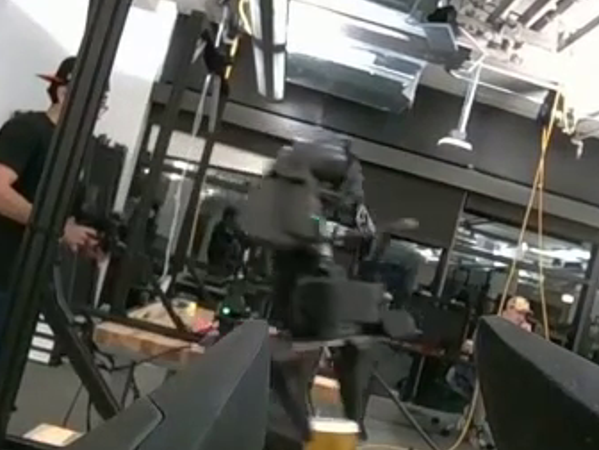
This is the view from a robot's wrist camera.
**Using depth, how far is point (434, 347) from point (384, 40)? Tell me briefly.**
Roughly 222 centimetres.

**Can you tell how far point (426, 213) is from the camera? Tell me briefly.**
Roughly 469 centimetres.

**Depth to point (478, 136), please. Tell me briefly.**
474 centimetres or so.

**Point (175, 52) is how far from the camera? Tell me briefly.**
Maybe 422 centimetres.

**Please determine how far apart point (139, 97) and point (478, 136) are. Tell me briefly.**
Somewhere around 265 centimetres.

**how far past point (384, 40) is point (469, 168), depth-wise
Tell me briefly.**
95 centimetres.

**How far is point (434, 347) from where the picture was taken? Tell me briefly.**
Close to 430 centimetres.

**What's the camera depth reading for point (139, 97)? Tell me briefly.**
Its depth is about 413 centimetres.

